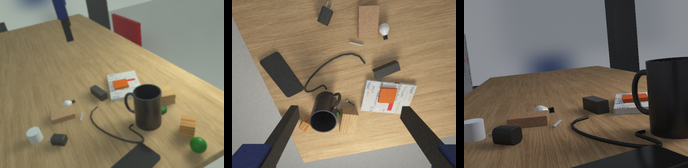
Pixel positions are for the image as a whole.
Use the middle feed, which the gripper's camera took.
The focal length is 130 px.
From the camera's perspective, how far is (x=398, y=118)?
0.525 m

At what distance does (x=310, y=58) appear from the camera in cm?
41.4

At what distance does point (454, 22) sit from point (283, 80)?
21.89 inches

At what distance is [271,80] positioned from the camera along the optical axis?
436 mm

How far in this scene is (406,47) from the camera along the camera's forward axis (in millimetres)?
414

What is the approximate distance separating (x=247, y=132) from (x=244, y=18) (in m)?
1.479

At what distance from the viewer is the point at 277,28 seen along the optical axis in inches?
14.70

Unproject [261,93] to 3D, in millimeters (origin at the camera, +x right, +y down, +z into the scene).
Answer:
(-776, 90, 1233)

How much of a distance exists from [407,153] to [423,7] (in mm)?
1788

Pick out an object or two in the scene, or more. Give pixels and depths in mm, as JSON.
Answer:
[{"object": "bolt", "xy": [350, 102], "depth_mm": 478}, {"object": "bulb", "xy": [384, 31], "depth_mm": 366}, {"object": "box", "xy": [368, 21], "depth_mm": 360}, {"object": "block", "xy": [386, 69], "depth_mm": 410}, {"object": "plug", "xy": [325, 15], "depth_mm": 342}, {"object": "mug", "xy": [324, 117], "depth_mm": 446}]

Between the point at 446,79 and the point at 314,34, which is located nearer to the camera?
the point at 314,34

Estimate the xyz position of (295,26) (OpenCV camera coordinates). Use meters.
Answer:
(-0.138, -0.164, 0.374)

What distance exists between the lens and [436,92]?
48.6 cm

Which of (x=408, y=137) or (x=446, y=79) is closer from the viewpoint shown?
(x=446, y=79)

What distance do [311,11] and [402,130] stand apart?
550mm

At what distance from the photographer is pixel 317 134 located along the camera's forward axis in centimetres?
53.9

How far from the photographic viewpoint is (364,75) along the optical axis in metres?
0.446

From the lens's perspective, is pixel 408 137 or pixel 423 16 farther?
pixel 408 137
